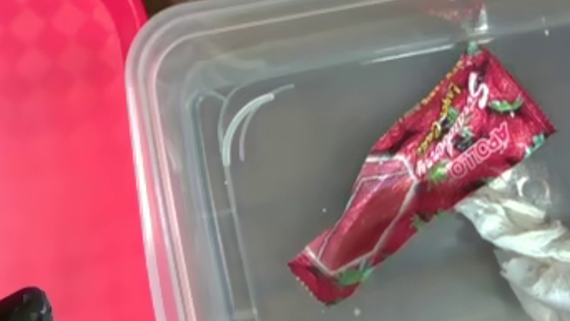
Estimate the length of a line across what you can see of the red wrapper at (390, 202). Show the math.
Real size ~ 13.7 cm
Endpoints: (302, 284), (520, 83)
Apparent size = sqrt((520 - 302)**2 + (284 - 83)**2) = 297 px
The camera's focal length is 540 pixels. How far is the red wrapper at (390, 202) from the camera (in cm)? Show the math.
Depth = focal length * real size / apparent size = 540 * 13.7 / 297 = 24.9 cm
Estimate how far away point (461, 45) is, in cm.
26.5
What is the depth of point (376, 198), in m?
0.237
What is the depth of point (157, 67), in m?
0.145
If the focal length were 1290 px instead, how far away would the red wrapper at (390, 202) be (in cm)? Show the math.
Depth = focal length * real size / apparent size = 1290 * 13.7 / 297 = 59.5 cm
